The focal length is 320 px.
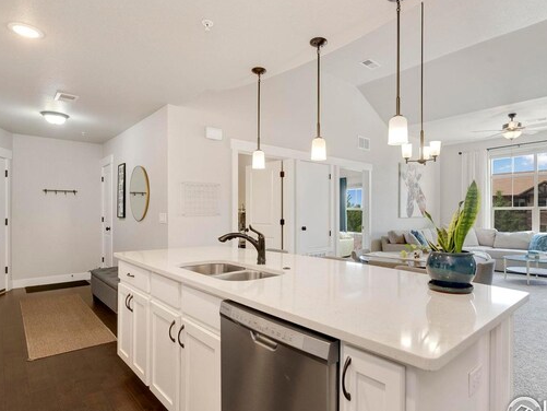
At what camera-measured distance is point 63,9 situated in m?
2.04

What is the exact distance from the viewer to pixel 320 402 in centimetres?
99

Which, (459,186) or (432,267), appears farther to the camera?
(459,186)

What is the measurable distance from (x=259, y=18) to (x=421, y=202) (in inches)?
262

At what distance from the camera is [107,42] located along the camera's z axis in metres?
2.43

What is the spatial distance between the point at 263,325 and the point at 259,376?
0.69ft

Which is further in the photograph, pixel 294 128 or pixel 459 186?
pixel 459 186

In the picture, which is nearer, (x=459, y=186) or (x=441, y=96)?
(x=441, y=96)

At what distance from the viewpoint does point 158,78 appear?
3.04 meters

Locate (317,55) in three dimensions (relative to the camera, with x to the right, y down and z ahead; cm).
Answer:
(34, -115, 252)

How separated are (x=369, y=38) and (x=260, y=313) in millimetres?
3848

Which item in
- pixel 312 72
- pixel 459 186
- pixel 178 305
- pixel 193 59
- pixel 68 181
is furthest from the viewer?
pixel 459 186

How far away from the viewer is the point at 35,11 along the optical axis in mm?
2074

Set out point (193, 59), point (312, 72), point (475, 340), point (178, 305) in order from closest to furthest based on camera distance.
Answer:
point (475, 340), point (178, 305), point (193, 59), point (312, 72)

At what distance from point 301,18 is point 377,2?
1.50 feet

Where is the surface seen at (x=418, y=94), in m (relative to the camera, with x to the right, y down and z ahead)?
(2.55, -1.93, 5.60)

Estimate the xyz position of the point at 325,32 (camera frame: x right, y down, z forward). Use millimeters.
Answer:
(358, -1157, 2203)

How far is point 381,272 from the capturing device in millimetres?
1873

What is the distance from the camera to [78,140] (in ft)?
19.0

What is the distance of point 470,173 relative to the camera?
772cm

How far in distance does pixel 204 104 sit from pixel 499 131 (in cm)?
614

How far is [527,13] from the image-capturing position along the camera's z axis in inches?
125

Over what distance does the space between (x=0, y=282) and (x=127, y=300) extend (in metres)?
3.89
